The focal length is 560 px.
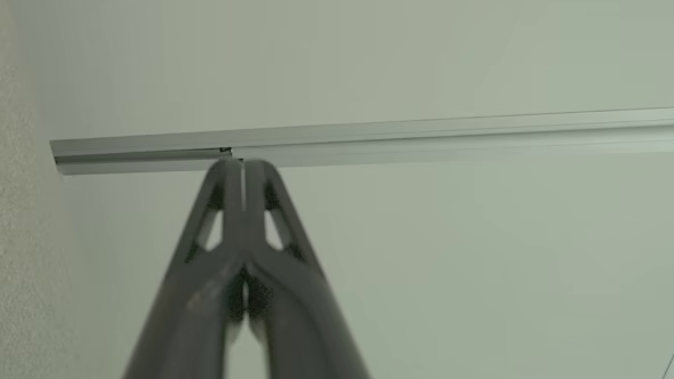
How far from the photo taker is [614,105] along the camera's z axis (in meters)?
0.498

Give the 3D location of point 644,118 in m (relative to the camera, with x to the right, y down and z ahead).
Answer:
(0.257, -0.062, 0.505)

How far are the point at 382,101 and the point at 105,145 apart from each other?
245 millimetres

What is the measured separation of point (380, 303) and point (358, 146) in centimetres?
19.3

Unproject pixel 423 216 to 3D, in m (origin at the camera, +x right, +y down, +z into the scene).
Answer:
(0.078, 0.023, 0.547)

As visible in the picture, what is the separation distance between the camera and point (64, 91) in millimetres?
443

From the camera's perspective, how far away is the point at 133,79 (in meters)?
0.442

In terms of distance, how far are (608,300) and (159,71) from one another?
506 mm

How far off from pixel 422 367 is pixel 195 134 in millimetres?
375

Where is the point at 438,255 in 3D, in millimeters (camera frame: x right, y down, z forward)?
(95, 61, 578)

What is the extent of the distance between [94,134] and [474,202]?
13.76 inches

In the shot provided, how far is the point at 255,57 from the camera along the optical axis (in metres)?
0.444

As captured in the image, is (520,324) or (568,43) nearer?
(568,43)

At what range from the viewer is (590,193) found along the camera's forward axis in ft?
1.806

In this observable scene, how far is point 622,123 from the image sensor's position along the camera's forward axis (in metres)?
0.506

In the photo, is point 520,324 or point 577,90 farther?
point 520,324

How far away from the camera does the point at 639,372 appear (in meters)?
0.710

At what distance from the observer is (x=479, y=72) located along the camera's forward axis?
1.544 feet

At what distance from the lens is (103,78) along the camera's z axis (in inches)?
17.27

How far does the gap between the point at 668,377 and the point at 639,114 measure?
0.366 meters

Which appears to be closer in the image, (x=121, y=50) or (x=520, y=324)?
(x=121, y=50)
